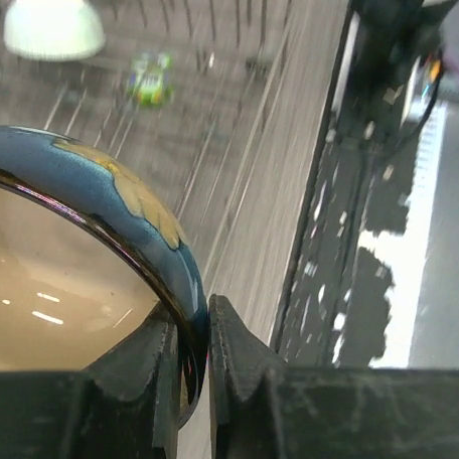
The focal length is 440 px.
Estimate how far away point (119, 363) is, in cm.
8.1
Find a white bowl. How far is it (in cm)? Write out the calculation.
Position in the image: (53, 27)
Opposite edges: (4, 30), (103, 30)
Size in pixels = 103 - 4 = 99 px
Actual size ≈ 10.5 cm
Distance from the camera = focal length × actual size / size in pixels = 440 × 10.5 / 99 = 46.7 cm
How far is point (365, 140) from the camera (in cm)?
50.3
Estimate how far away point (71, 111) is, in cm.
54.8
